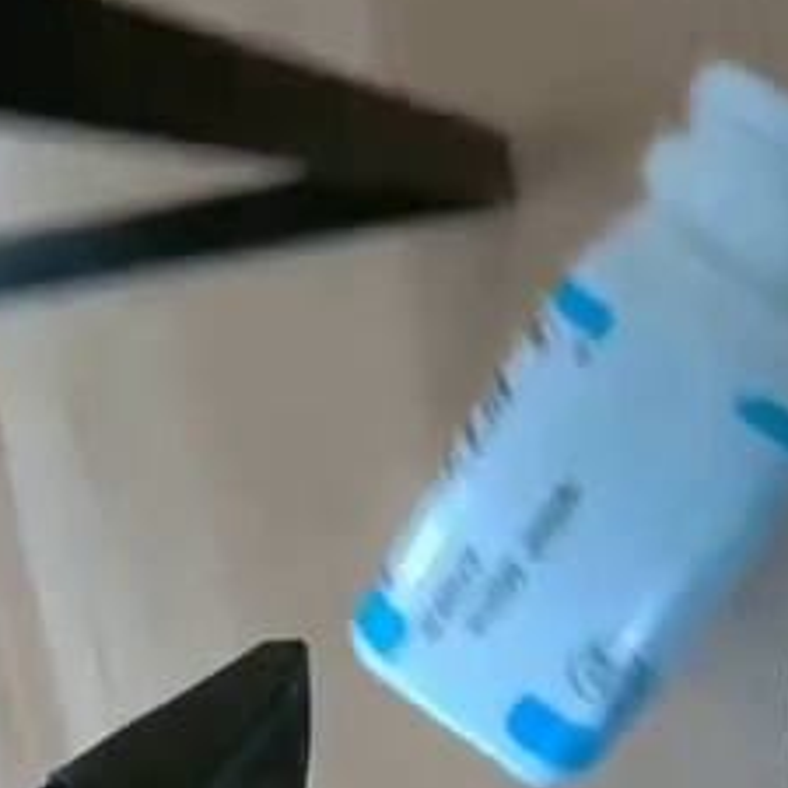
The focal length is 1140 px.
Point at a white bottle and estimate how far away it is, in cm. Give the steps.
Location: (663, 411)
Endpoints: (526, 338), (780, 519)
Size in the image = sqrt((780 - 526)^2 + (519 - 338)^2) = 312 px
Actual size ≈ 3.5 cm
Distance = focal length * actual size / size in the image = 1140 * 3.5 / 312 = 12.8 cm
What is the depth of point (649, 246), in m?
0.12
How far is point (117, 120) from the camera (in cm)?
8.2
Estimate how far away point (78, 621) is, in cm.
21.8
